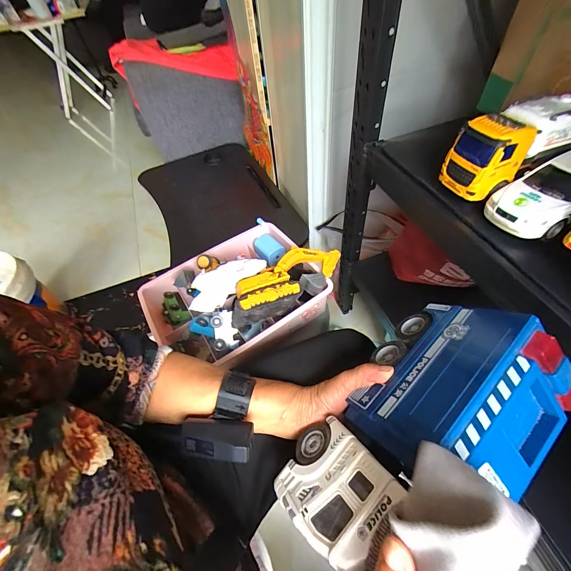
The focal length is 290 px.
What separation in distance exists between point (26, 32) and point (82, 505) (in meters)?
2.296

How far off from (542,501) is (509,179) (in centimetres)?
64.2

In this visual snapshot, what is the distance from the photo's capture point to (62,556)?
0.132 m

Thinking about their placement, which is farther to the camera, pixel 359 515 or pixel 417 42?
pixel 417 42

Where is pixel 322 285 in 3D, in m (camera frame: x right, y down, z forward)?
(0.066, 0.000, 0.514)

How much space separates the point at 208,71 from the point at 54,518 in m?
1.090

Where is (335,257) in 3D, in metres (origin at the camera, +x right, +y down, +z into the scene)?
(0.095, -0.053, 0.548)

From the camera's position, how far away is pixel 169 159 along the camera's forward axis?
1.048 m

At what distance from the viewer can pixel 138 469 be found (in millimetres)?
202

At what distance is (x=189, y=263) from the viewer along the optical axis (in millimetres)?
591

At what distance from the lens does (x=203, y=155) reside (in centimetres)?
105.7

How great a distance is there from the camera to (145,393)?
297 millimetres

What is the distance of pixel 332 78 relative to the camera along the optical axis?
56.9 cm

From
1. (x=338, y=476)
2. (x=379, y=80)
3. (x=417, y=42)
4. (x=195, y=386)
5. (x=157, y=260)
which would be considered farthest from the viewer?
(x=157, y=260)

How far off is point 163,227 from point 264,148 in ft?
1.816

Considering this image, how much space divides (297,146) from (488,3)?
67.4 cm

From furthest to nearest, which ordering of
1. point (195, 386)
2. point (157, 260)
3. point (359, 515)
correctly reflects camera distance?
point (157, 260), point (195, 386), point (359, 515)

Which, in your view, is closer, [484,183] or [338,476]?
[338,476]

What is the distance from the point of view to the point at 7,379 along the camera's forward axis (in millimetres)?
173

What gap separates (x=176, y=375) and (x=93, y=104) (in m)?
2.340

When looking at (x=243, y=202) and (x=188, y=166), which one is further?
(x=188, y=166)

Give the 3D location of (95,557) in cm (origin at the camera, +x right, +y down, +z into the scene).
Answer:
(-9.1, 13.0, 13.9)

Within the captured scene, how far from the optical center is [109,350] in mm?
274
